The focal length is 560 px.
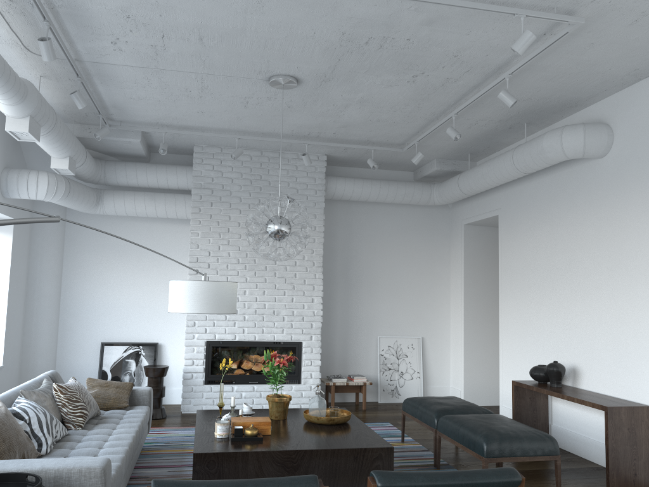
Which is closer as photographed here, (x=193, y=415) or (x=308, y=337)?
(x=193, y=415)

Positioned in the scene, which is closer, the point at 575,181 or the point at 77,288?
the point at 575,181

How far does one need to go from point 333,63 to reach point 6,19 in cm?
233

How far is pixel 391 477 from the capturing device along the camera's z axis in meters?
2.20

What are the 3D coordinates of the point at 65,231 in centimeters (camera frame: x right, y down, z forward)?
(-325, -15, 705)

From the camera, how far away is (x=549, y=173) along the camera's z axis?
5.81 m

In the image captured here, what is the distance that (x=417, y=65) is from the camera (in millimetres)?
4436

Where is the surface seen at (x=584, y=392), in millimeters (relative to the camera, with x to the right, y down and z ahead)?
(2256, 1297, 4885)

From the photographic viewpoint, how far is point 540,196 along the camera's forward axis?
235 inches

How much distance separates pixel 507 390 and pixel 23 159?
6.08 m

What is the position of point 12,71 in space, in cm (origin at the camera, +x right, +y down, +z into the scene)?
(-215, -119, 389)

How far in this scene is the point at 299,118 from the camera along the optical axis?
583 centimetres

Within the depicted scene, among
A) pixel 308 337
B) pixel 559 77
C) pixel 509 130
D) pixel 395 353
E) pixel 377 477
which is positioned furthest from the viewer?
pixel 395 353

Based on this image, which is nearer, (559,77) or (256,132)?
(559,77)

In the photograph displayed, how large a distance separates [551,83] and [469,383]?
429 cm

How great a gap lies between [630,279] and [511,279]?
6.10 feet

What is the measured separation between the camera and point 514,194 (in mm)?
6460

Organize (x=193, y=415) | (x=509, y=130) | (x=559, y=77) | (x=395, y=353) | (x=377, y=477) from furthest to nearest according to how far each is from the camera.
(x=395, y=353) → (x=193, y=415) → (x=509, y=130) → (x=559, y=77) → (x=377, y=477)

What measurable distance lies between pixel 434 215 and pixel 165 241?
3.75 meters

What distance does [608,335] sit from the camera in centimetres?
487

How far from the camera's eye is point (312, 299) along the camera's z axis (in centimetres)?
701

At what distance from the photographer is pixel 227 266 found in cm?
683

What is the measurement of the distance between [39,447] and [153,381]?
2.91 metres
